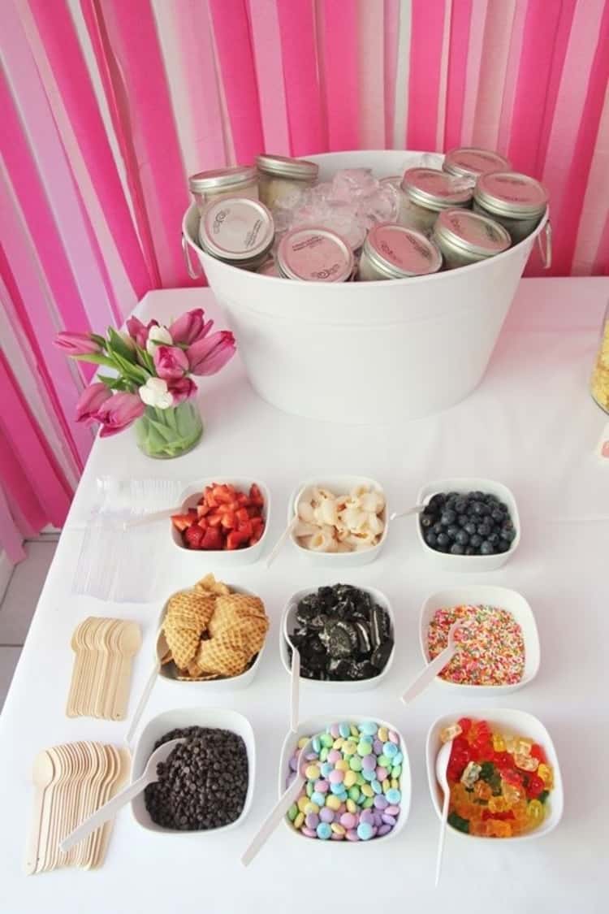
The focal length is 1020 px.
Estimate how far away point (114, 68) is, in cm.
117.9
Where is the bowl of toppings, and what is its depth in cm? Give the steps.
Position in the image: (498, 774)
Opposite edges: (442, 717), (550, 831)
Apparent size = sqrt((550 - 442)^2 + (831 - 717)^2) = 157 px
True size ≈ 13.3 cm
Distance = focal length * true size / apparent size = 1020 * 13.3 / 157 = 86.4 cm
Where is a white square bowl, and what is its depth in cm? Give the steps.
Position in the image: (507, 728)
Opposite edges: (437, 721), (563, 804)
Apparent size = sqrt((563 - 437)^2 + (804 - 721)^2) = 151 px
True size ≈ 13.2 cm
Distance = focal length * true size / apparent size = 1020 * 13.2 / 151 = 89.2 cm
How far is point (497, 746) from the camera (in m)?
0.882
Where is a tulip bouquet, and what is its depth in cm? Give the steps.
Position in the image: (149, 379)
Opposite edges: (77, 405), (234, 348)
Apparent size = sqrt((234 - 77)^2 + (405 - 348)^2) = 167 px
True size ≈ 17.8 cm
Distance = focal length * true size / apparent size = 1020 * 17.8 / 167 = 108.7 cm
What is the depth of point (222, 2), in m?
1.132
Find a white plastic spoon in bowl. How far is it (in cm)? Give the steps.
Position in the image: (445, 805)
Opposite edges: (438, 885), (445, 743)
Apparent size = sqrt((445 - 438)^2 + (885 - 743)^2) = 142 px
True size ≈ 12.2 cm
Distance = focal length * true size / apparent size = 1020 * 12.2 / 142 = 87.6 cm
